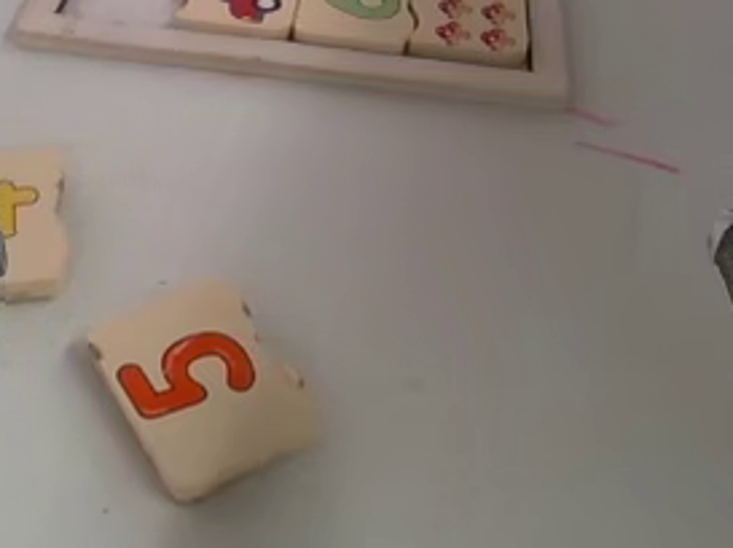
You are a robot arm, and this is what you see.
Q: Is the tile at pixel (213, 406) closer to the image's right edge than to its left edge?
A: No
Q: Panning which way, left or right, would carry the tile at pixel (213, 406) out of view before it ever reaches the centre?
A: Right
